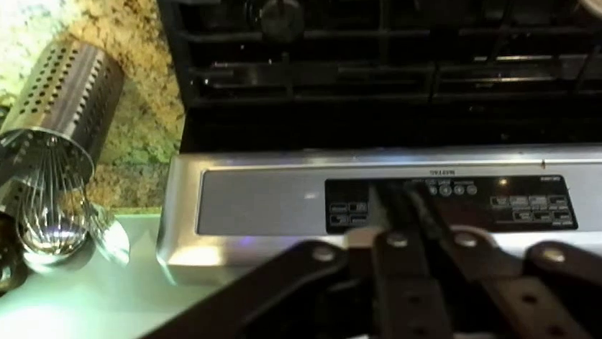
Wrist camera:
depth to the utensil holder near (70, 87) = 70 centimetres
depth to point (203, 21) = 72 centimetres
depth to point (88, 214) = 71 centimetres
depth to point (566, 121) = 80 centimetres
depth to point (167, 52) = 78 centimetres
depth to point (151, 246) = 84 centimetres
